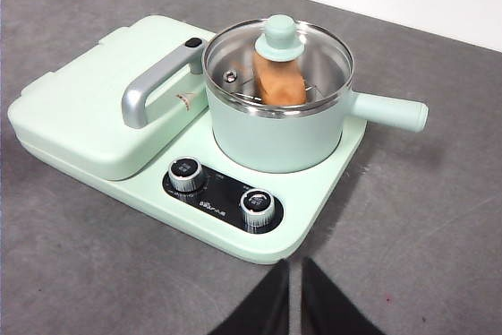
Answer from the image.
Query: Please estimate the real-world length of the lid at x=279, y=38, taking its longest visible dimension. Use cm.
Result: I'd guess 15.2 cm.
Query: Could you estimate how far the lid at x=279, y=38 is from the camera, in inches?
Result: Roughly 15.2 in from the viewpoint.
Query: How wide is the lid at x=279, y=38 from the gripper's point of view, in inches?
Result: Maybe 4.0 in.
